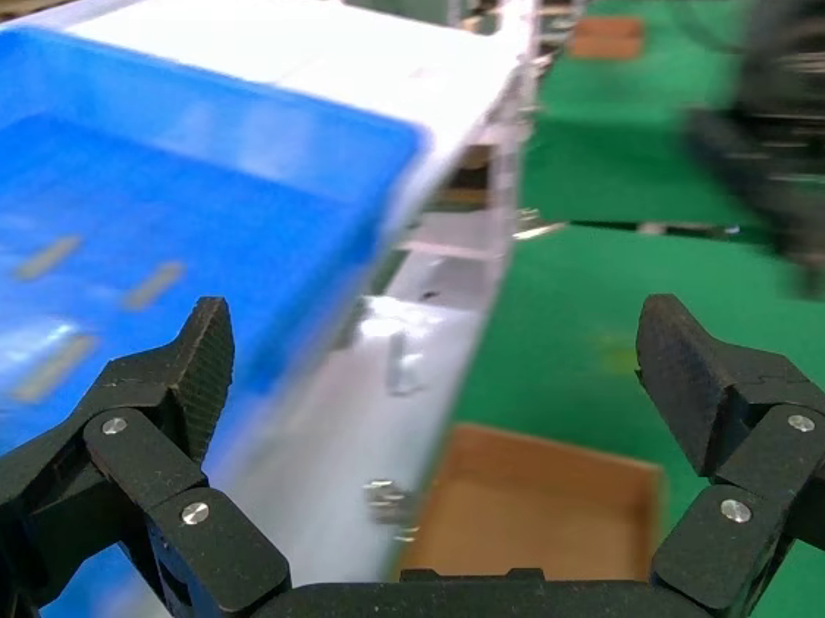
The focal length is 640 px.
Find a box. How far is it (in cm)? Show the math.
Pixel: (540, 504)
Edges: (429, 495), (658, 529)
Size in pixels = √((658 − 429)² + (529 − 495)²) = 232 px
Actual size ≈ 19.0 cm
Depth = focal length × actual size / size in pixels = 640 × 19.0 / 232 = 52.4 cm
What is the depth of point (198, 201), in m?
0.454
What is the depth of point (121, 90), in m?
0.498
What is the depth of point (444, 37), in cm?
76.1
